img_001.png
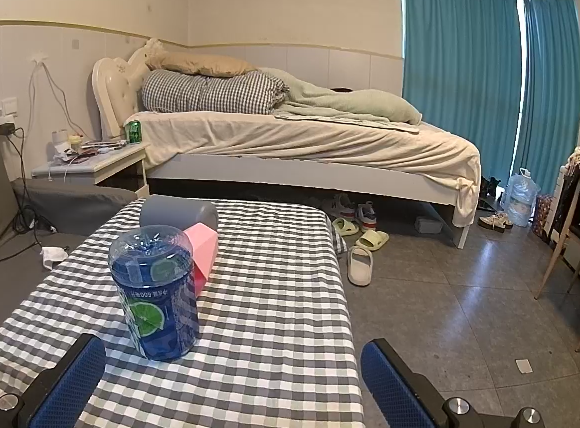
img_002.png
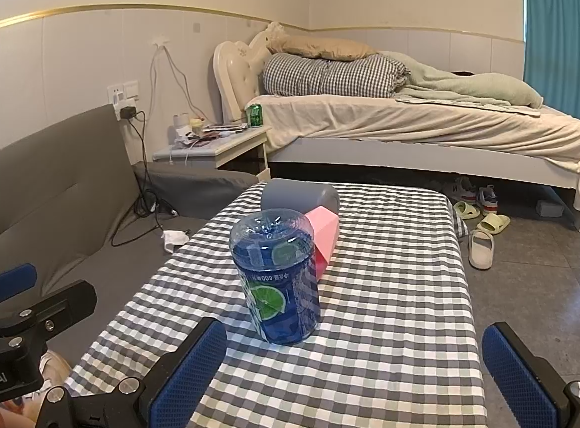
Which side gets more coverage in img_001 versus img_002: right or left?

Right

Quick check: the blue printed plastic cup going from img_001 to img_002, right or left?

Right

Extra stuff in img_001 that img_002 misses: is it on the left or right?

Right

